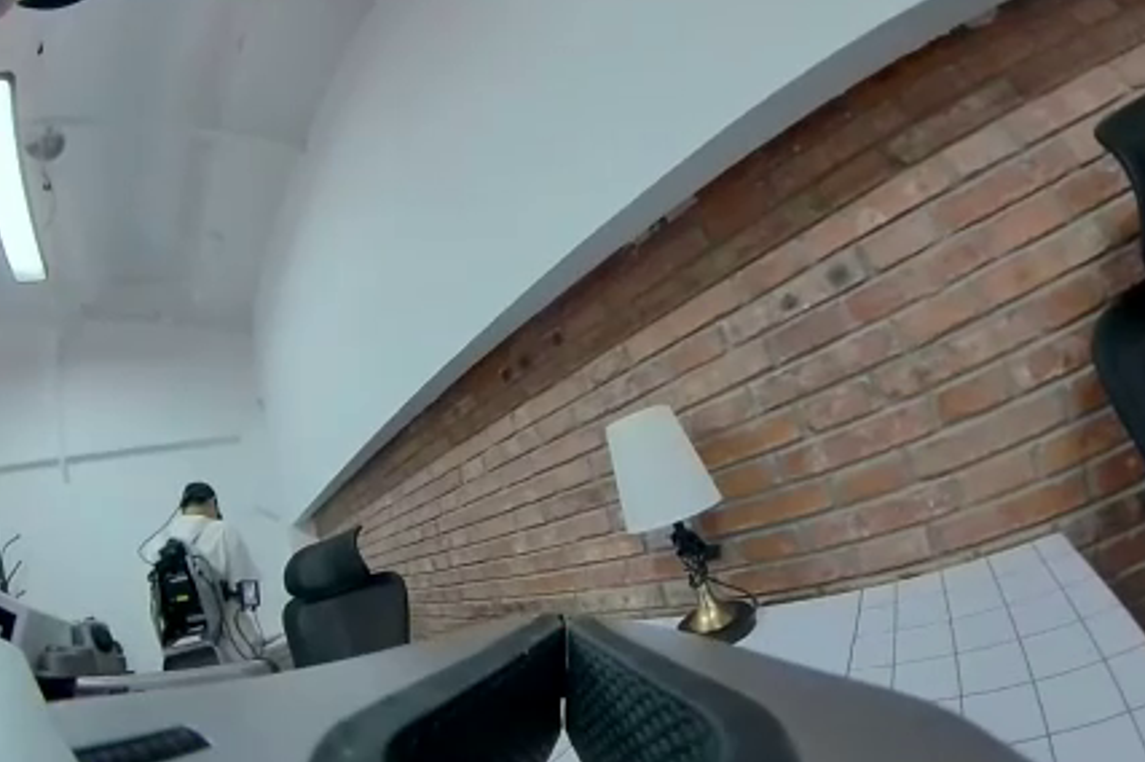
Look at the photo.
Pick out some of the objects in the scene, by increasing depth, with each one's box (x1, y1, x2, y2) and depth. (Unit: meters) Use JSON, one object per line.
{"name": "white table lamp", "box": [606, 405, 754, 641], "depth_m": 0.584}
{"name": "black office chair", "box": [282, 529, 410, 668], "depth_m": 1.020}

